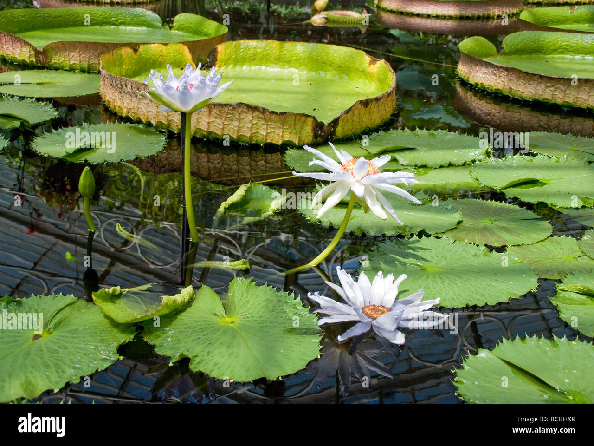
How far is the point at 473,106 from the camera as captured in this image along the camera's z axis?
3.71 metres

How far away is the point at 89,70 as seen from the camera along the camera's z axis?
151 inches

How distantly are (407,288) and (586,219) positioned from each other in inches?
40.8

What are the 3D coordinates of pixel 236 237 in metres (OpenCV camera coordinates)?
(-0.22, 0.05, 1.96)

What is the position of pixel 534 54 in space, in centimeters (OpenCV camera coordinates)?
(198, -140, 458)

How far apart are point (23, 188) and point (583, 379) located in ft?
6.78

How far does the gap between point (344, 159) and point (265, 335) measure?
60cm

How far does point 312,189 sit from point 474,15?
603 cm

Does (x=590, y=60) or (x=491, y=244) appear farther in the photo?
(x=590, y=60)

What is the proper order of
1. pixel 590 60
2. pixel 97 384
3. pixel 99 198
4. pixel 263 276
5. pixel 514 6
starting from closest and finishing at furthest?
pixel 97 384 → pixel 263 276 → pixel 99 198 → pixel 590 60 → pixel 514 6

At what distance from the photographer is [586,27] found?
616 cm

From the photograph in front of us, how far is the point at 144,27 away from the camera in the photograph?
4948 mm

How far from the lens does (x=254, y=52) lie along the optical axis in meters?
3.77

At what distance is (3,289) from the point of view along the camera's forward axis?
1585 millimetres

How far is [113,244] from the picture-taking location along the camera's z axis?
1.86 meters

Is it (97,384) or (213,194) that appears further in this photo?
(213,194)

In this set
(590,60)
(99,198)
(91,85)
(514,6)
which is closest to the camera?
(99,198)

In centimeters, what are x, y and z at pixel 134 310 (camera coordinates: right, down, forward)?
(-42, 23, 144)

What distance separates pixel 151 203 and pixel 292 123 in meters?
0.87

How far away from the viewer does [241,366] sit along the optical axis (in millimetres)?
1307

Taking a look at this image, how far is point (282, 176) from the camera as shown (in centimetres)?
260

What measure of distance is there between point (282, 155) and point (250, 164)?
21 centimetres
